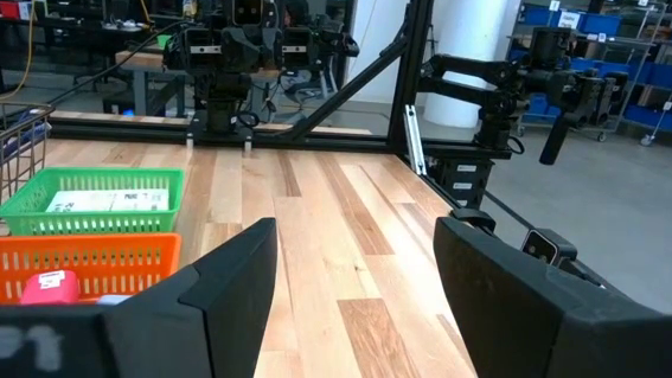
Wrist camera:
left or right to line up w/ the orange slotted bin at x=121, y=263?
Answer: left
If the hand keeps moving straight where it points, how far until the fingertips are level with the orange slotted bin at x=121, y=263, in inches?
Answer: 7.0
